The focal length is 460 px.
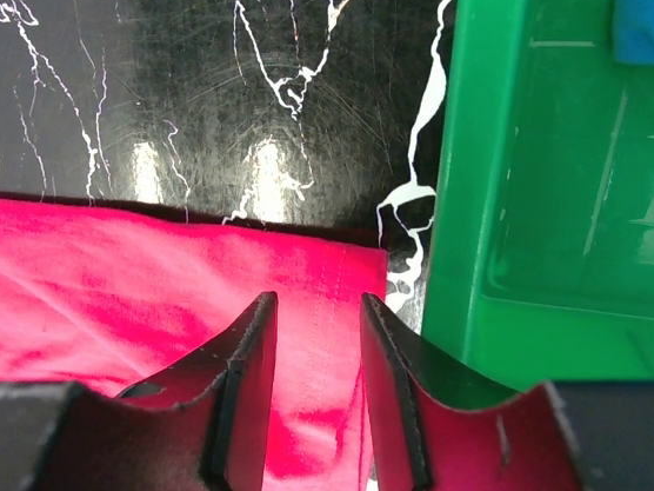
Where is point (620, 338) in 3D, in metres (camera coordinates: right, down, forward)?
(0.092, 0.029, 0.144)

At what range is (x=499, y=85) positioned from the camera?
8.4cm

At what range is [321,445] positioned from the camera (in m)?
0.20

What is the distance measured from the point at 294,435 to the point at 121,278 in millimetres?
101

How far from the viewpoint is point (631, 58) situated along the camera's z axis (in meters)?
0.12

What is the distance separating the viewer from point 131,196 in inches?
7.39

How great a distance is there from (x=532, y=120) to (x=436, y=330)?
7.4 centimetres

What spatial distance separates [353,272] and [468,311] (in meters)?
0.07

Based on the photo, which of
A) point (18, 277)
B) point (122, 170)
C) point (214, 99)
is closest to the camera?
point (214, 99)

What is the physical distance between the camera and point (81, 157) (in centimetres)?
18.7

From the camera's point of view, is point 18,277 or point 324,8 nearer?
point 324,8

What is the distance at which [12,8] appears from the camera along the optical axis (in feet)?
0.56

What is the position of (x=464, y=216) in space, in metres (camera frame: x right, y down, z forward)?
(0.028, -0.006, 0.095)

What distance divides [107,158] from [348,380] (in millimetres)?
133

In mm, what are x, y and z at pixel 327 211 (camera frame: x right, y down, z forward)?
(0, -12, 169)

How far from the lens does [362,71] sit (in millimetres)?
148

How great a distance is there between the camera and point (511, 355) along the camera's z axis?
0.14 meters

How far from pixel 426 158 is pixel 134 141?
11.2 cm

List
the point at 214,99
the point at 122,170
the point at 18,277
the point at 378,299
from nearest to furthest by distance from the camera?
the point at 378,299, the point at 214,99, the point at 122,170, the point at 18,277

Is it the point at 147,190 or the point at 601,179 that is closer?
the point at 601,179

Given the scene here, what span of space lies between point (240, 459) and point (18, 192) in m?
0.18

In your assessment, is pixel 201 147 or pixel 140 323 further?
pixel 140 323

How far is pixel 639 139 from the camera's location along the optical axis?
0.13 metres
